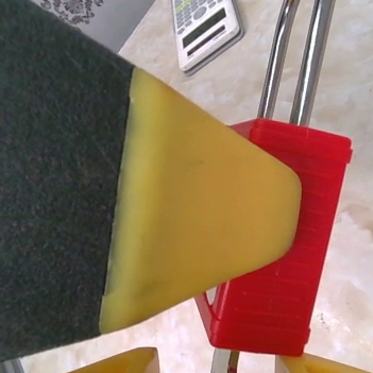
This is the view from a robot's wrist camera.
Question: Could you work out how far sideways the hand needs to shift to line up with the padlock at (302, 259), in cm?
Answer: For the padlock at (302, 259): 1.6 cm to the right.

